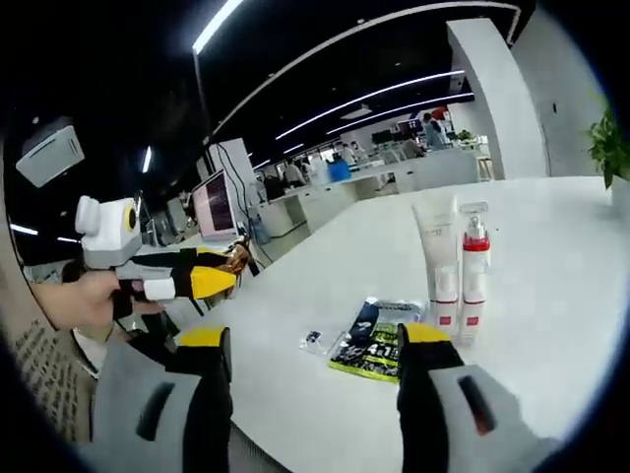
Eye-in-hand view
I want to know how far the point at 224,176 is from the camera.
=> 0.621 m
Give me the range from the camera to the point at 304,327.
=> 0.361 m
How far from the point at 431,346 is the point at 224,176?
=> 0.692 m
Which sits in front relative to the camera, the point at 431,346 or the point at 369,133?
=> The point at 431,346
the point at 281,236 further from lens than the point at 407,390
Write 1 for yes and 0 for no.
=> 1
